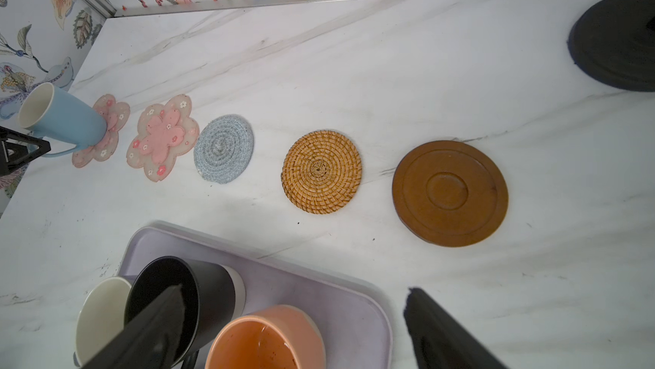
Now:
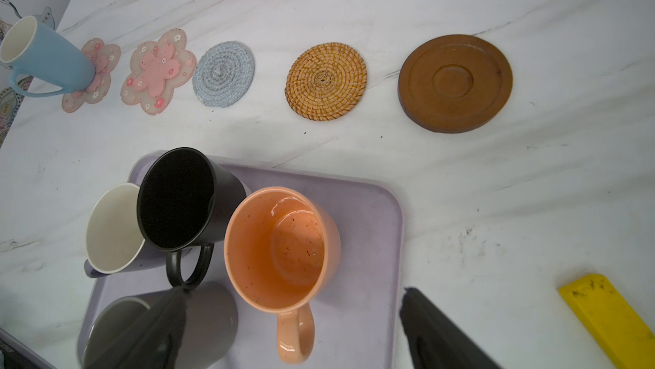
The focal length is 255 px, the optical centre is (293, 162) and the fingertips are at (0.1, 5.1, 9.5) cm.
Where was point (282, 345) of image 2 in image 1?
out of view
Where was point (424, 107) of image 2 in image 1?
[417, 215]
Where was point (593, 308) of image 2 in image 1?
out of view
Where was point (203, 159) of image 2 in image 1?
[189, 272]
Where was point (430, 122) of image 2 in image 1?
[422, 233]
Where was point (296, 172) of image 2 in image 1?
[286, 268]
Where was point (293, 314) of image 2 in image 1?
out of view
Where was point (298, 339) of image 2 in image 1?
out of view
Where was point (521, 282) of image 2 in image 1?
out of view
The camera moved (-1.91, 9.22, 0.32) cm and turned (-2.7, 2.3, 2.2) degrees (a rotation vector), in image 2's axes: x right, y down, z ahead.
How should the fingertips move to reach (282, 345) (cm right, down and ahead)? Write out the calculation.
In image 1: out of view, so can't triangulate
Depth by eye ≈ 18.7 cm
Right of the camera ≈ -0.8 cm
Down from the camera ≈ 12.5 cm
From the fingertips = (right, down, depth) − fingertips = (-0.8, 12.5, 18.7) − (0.1, 5.1, 9.5) = (-0.9, 7.4, 9.2) cm
Between the fingers? no
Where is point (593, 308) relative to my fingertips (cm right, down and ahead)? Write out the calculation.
In image 1: out of view, so can't triangulate
Depth by eye ≈ 19.5 cm
Right of the camera ≈ 22.9 cm
Down from the camera ≈ 10.4 cm
From the fingertips = (right, down, depth) − fingertips = (22.9, 10.4, 19.5) − (0.1, 5.1, 9.5) = (22.8, 5.3, 10.0) cm
Between the fingers? no
